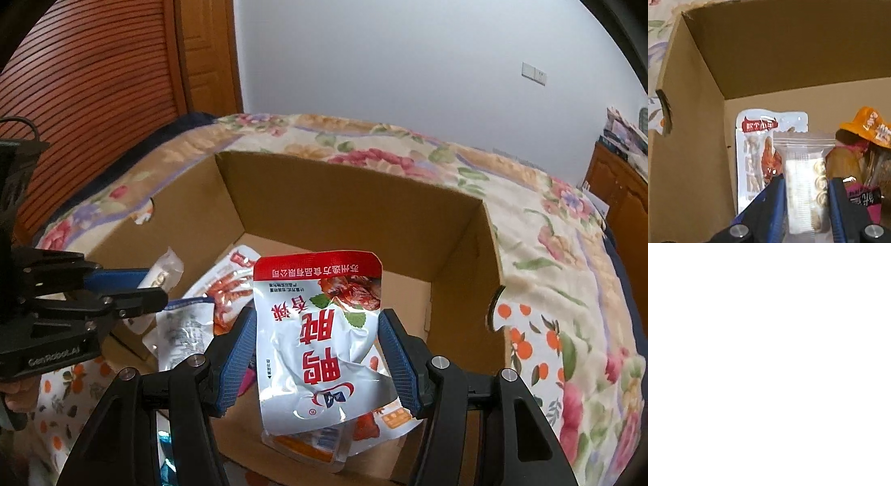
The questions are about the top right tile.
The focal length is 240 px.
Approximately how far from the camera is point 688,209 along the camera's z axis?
0.428ft

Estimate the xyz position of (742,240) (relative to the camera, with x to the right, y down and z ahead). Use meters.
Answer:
(-0.011, 0.041, 0.076)

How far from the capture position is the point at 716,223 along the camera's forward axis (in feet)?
0.53

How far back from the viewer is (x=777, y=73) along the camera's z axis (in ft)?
0.93

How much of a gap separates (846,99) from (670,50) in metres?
0.22

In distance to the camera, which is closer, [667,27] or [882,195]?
[882,195]

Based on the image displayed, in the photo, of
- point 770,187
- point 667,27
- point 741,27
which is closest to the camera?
point 770,187

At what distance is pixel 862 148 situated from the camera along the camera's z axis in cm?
23.1

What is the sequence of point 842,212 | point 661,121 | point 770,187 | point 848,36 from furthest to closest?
point 661,121, point 848,36, point 770,187, point 842,212

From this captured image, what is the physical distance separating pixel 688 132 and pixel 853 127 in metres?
0.17

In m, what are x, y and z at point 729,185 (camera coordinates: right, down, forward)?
(-0.039, 0.061, 0.223)

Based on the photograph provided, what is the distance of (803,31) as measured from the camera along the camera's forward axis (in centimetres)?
24.5

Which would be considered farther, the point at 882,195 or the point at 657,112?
the point at 657,112

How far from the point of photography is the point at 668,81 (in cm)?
15.3

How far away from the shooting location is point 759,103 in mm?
296

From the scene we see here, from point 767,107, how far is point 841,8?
0.467 feet

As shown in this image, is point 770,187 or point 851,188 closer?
point 770,187

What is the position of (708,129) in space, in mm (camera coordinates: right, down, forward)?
(-55, 7, 214)

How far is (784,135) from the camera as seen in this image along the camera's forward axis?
0.14 m

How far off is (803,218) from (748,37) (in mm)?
191

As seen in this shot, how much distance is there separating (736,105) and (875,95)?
180 millimetres

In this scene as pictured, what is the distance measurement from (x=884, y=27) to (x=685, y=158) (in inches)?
10.10

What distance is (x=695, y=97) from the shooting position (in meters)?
0.20
